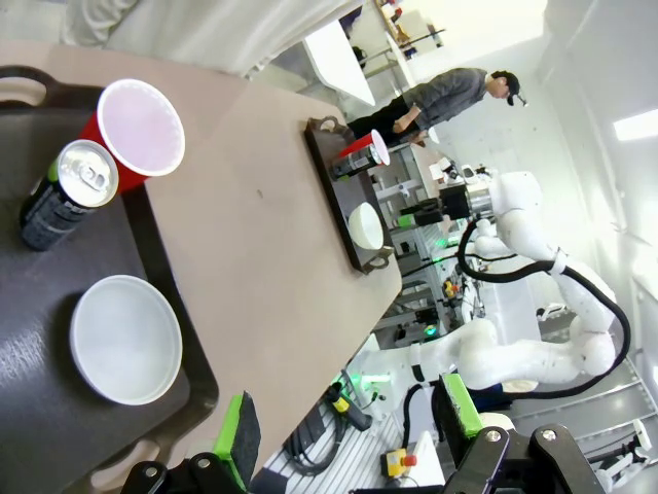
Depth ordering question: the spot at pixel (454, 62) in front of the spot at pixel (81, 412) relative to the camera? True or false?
False

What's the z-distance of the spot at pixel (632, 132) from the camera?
2.50 meters

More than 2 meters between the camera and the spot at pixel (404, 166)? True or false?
True

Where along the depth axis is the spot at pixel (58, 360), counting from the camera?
0.27 meters

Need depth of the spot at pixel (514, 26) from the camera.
3.25 meters

